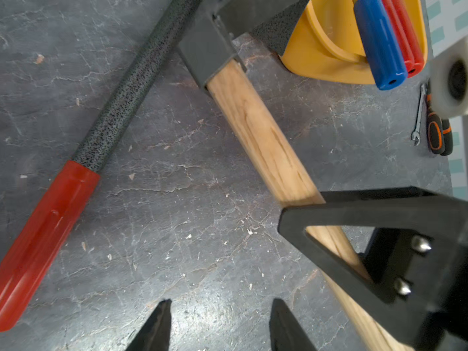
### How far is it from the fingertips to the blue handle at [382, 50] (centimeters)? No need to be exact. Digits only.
29

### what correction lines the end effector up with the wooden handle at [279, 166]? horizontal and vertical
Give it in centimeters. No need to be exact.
right by 4, then up by 4

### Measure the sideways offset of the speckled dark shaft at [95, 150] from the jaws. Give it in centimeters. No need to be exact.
left by 9

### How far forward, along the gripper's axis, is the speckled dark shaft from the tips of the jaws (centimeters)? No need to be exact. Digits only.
10

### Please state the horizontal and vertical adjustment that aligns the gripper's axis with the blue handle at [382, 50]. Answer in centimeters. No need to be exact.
right by 17, then up by 11

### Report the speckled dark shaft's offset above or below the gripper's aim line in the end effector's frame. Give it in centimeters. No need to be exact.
up by 4

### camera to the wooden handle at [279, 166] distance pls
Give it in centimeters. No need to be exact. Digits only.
13

